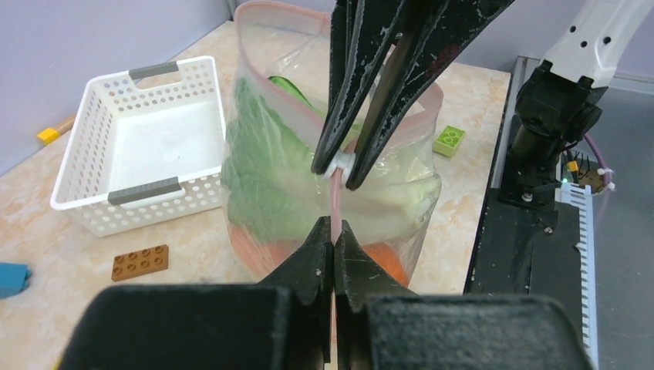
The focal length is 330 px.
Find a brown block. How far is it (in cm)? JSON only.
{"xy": [146, 261], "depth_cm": 40.9}
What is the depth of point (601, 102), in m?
0.596
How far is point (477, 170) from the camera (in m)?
0.502
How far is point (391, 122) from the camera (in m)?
0.118
